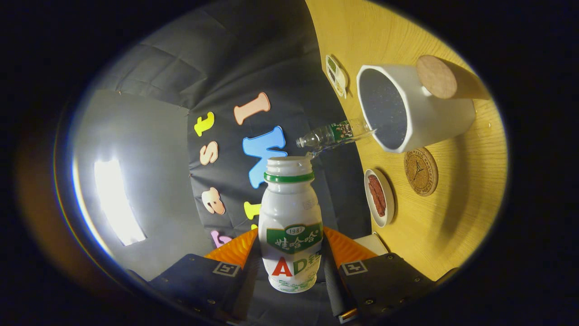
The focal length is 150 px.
[request] how far away is the small packet at <336, 74> from the camera in this shot
In centimetres, please. Reply in plain English.
[reply] Close to 39.4 cm.
[request] Say the depth of the spot at <314, 260>. In centimetres, please. Reply in plain English.
[reply] About 10.6 cm.
[request] How far does the camera sit from the small white dish at <380, 197> (centimetres)? Reply in plain English.
[reply] Approximately 31.5 cm.
